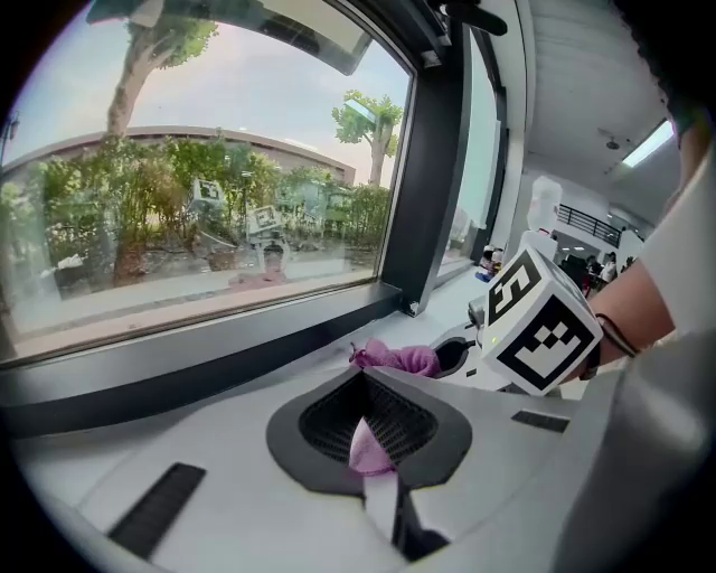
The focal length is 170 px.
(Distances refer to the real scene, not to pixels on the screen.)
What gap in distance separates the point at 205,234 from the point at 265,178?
0.345 ft

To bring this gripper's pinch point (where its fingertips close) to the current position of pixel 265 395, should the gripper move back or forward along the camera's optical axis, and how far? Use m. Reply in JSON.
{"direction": "back", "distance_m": 0.045}

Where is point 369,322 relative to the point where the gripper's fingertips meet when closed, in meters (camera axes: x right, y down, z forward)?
(0.013, 0.020, 0.212)

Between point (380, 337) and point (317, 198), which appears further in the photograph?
point (380, 337)

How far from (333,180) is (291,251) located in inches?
5.49

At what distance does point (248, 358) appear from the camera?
158mm

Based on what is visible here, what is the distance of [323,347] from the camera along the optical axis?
245mm

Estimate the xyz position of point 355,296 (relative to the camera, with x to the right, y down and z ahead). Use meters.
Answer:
(-0.007, 0.020, 0.318)

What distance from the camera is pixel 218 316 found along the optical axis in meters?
0.184

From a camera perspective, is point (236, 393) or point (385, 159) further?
point (385, 159)

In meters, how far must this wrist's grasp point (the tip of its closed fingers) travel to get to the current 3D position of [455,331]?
0.126

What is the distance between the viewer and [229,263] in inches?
7.57

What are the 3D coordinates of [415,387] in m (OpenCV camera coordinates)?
(0.029, 0.052, 0.076)

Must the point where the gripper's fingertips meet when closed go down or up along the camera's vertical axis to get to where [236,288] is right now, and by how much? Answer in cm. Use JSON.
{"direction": "up", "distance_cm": 4.9}

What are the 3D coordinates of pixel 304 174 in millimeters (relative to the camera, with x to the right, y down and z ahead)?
(-81, -167, 220)

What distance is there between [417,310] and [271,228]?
0.332 meters

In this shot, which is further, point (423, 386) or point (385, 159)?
point (385, 159)

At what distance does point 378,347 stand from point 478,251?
1.800 metres

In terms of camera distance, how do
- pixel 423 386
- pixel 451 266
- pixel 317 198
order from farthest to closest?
pixel 451 266 → pixel 317 198 → pixel 423 386

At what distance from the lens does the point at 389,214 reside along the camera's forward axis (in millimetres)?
376

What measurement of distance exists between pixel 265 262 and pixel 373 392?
0.225 m

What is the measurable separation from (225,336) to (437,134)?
0.497m

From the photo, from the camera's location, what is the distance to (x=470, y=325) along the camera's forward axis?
16.7 centimetres

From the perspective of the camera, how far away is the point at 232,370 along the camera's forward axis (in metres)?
0.145

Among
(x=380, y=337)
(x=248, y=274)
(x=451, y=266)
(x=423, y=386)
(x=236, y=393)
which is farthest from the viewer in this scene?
(x=451, y=266)

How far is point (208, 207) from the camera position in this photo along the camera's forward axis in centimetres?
15.0

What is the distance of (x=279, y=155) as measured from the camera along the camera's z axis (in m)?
0.183
